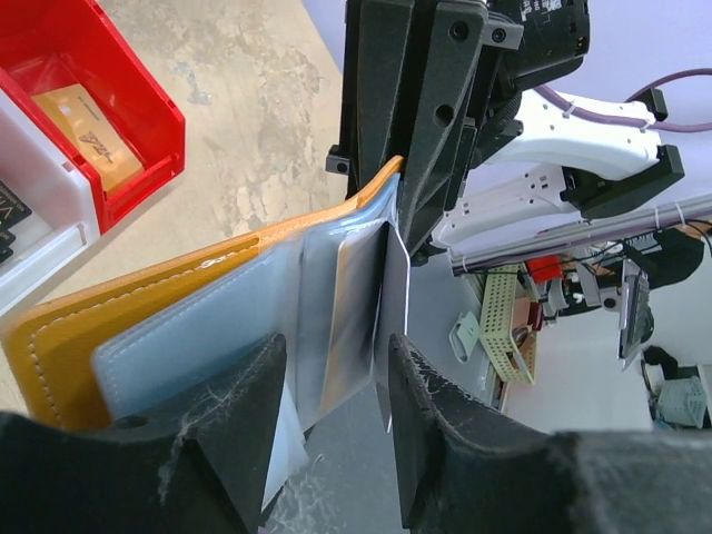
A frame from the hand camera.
The white bin at (33,217) should sit in the middle of the final image. Trimming is not allowed, only adding canvas: which side, left or right? -> left
Does the left half of the photo contain less or more of the holder at (135,298) than the right half? -> more
